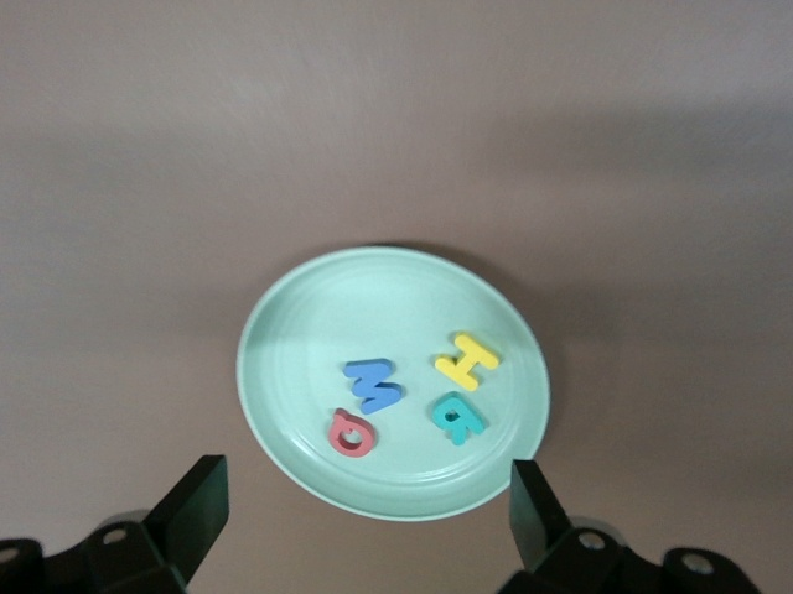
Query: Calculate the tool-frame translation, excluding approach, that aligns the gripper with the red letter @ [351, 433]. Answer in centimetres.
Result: 2.5 left; 4.9 down
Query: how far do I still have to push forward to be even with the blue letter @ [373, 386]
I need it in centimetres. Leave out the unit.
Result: 16.0
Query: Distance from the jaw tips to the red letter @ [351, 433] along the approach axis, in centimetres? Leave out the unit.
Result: 17.9
